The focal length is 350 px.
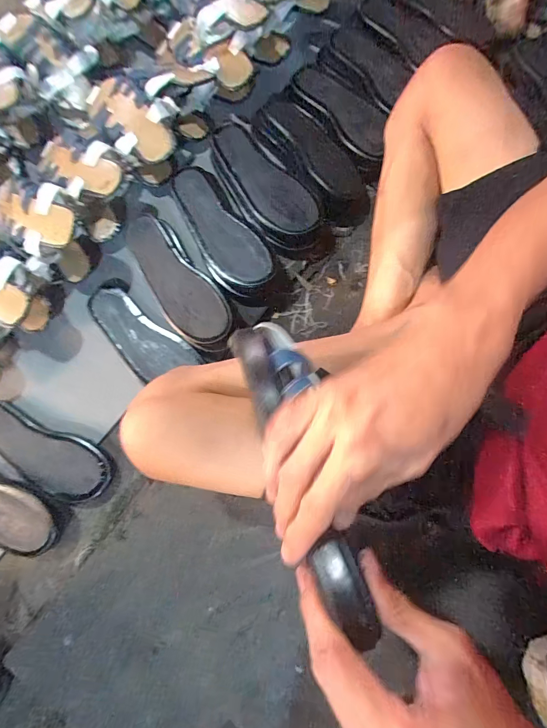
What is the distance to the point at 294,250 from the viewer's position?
1.953 ft

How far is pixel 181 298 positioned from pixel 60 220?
0.214 meters

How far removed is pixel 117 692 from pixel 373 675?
0.530 m

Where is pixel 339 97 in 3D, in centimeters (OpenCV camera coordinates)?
(12.6, -51.1, 66.3)

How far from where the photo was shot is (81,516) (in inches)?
21.96

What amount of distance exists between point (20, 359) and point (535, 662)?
0.906 meters

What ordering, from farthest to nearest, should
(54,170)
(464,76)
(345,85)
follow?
1. (345,85)
2. (54,170)
3. (464,76)

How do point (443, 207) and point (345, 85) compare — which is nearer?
point (443, 207)

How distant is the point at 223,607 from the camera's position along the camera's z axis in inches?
20.30

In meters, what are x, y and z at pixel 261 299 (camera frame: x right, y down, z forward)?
(-0.021, -0.109, 0.588)

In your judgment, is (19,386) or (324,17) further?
(324,17)

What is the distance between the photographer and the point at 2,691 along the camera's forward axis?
49.8cm

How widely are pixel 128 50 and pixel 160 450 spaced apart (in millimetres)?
874

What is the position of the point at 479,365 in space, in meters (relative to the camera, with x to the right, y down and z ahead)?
(0.122, 0.001, 0.205)

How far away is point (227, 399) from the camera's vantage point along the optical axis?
0.380m

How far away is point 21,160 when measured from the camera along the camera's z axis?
682 mm

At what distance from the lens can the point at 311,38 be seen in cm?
69.5

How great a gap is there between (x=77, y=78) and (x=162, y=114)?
22.6 cm

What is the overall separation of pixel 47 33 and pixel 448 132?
2.509ft

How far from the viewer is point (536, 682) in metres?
0.452

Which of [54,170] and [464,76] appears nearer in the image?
[464,76]

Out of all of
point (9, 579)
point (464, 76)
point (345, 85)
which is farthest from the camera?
point (345, 85)

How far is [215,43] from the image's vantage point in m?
0.636
